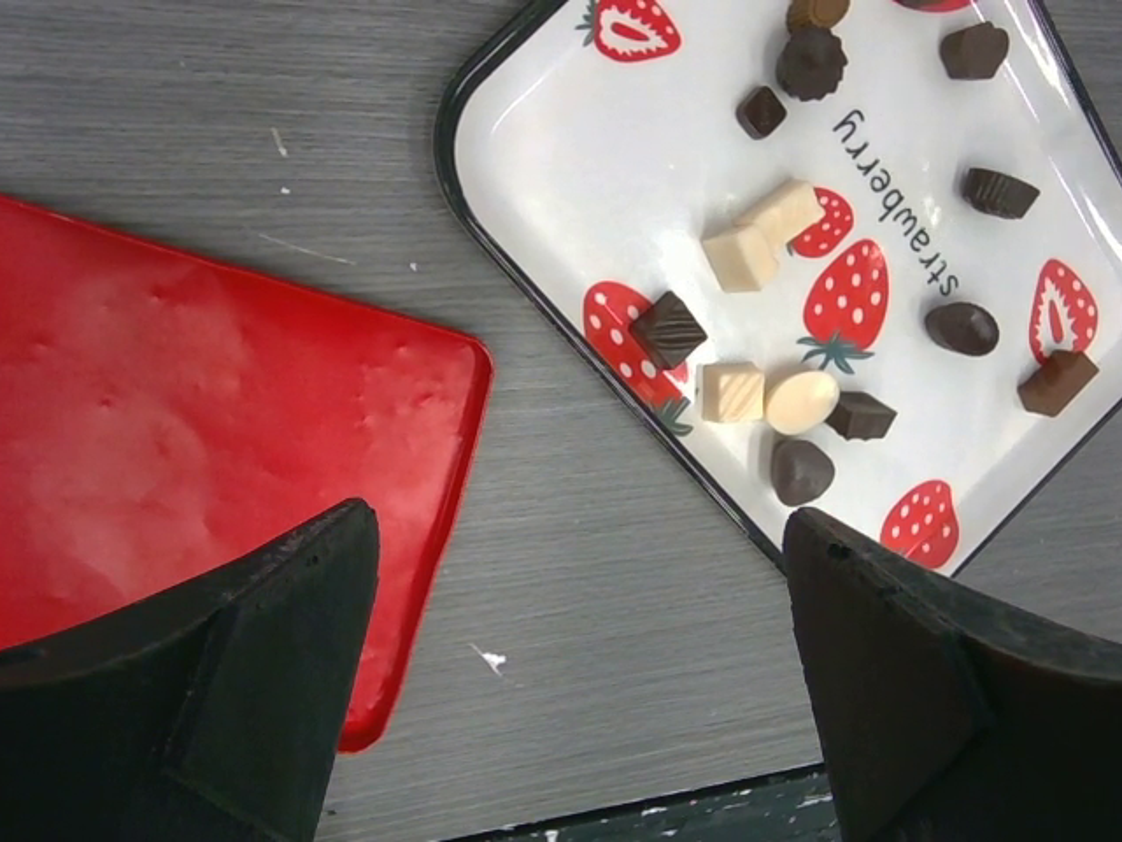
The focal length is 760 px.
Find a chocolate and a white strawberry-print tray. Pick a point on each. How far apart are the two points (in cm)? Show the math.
Chocolate: pixel (665, 328), depth ≈ 33.2 cm
White strawberry-print tray: pixel (603, 165), depth ≈ 32.0 cm
Gap in the image plane ≈ 7.3 cm
Depth gap = 33.2 - 32.0 = 1.2 cm
Straight-line distance = √(gap in the image plane² + depth gap²) = √(7.3² + 1.2²) = 7.4 cm
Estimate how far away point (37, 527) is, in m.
0.295
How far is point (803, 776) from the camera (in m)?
0.443
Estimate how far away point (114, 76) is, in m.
0.268
